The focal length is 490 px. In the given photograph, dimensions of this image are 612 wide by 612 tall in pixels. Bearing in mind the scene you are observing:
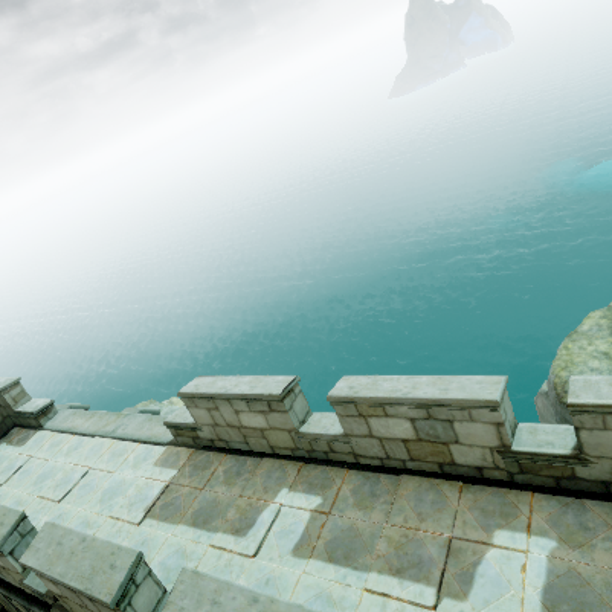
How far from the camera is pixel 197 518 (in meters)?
8.20

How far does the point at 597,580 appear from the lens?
18.1 feet

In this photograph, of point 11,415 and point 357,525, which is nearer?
point 357,525

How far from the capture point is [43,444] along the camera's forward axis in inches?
483

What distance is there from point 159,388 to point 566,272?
187 feet

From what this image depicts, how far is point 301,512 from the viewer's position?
7.59 metres

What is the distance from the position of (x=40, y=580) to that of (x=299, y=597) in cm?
425

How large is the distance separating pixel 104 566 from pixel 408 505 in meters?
4.06

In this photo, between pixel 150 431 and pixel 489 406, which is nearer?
pixel 489 406

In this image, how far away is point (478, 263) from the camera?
2735 inches

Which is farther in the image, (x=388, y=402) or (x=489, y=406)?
(x=388, y=402)

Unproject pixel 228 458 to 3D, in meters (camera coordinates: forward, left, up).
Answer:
(9.25, 1.51, -2.87)

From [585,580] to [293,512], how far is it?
3.75 m

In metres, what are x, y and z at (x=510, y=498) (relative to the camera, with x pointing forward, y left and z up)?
(6.62, -2.55, -2.44)

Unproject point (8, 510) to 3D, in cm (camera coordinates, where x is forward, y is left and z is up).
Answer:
(783, 495, -338)

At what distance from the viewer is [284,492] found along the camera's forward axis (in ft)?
26.2

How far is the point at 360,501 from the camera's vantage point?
7385 mm

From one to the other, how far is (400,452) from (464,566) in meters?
1.65

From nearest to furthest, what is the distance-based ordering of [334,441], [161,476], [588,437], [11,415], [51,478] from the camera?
[588,437]
[334,441]
[161,476]
[51,478]
[11,415]

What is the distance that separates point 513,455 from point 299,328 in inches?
2497

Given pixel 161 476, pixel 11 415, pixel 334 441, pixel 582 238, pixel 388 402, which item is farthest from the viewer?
pixel 582 238

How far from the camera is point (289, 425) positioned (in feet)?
26.8

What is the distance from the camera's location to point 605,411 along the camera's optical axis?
5570mm
